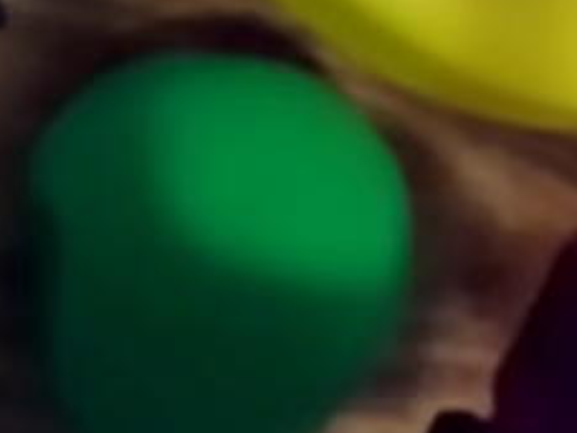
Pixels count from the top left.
Q1. how far is it the pear at (218, 267) to pixel (360, 153)
A rough figure will do. Write numbers in words.
A1. three centimetres

Q2. how far is it pixel (254, 383) to pixel (413, 155)
A rough figure will do. Write numbers in words.
A2. seven centimetres

Q3. how far is it pixel (550, 97) to pixel (525, 183)
A rough figure will do. Write numbers in words.
A3. four centimetres

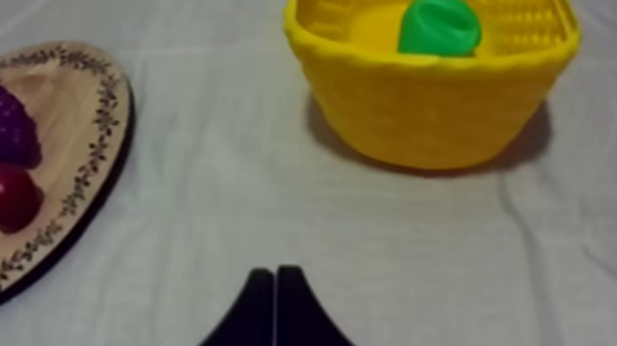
Q4. how far is it the yellow basket at (426, 112) to pixel (469, 254)
A rough figure will do. Write numbers in words.
A4. nine centimetres

Q5. how far is it pixel (330, 272) to the pear at (440, 26)
A rough figure will do. Write numbers in words.
A5. nineteen centimetres

Q6. how far is it pixel (501, 154) to pixel (365, 32)
A rough figure will do. Write numbers in words.
A6. sixteen centimetres

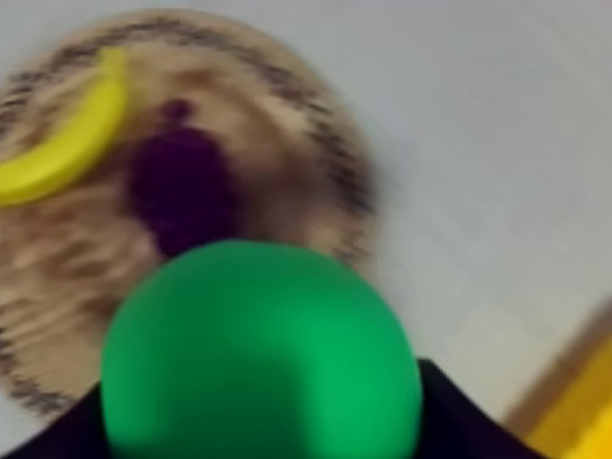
Q7. how far is it pixel (247, 197) to the green pear at (262, 379)
A rough figure will do. Write numbers in words.
A7. thirty-two centimetres

Q8. how far is it pixel (316, 42) to the round wooden board at (39, 284)
A rough figure will do. Write numbers in words.
A8. twenty-six centimetres

Q9. how far is it pixel (553, 65) to pixel (82, 374)
A rough figure will do. Write numbers in words.
A9. forty-three centimetres

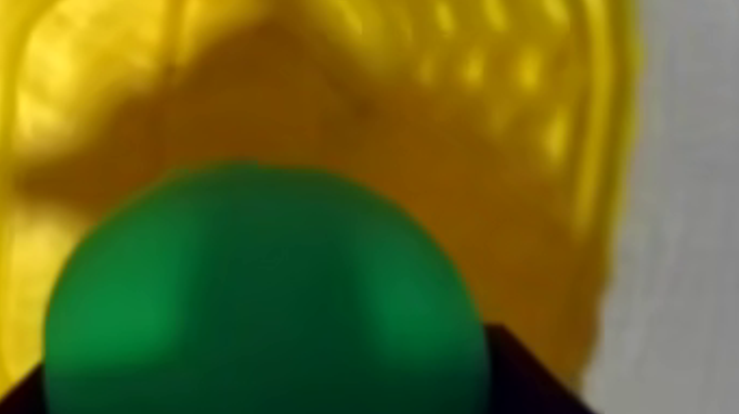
Q10. how far is it pixel (601, 276) to pixel (685, 107)
A rough figure will do. Write numbers in words.
A10. six centimetres

Q11. how far is it pixel (722, 386) to pixel (722, 68)
A rough figure will do. Write numbers in words.
A11. twelve centimetres

Q12. how far is it pixel (709, 207) to pixel (677, 24)
A rough figure will do. Write numbers in words.
A12. six centimetres

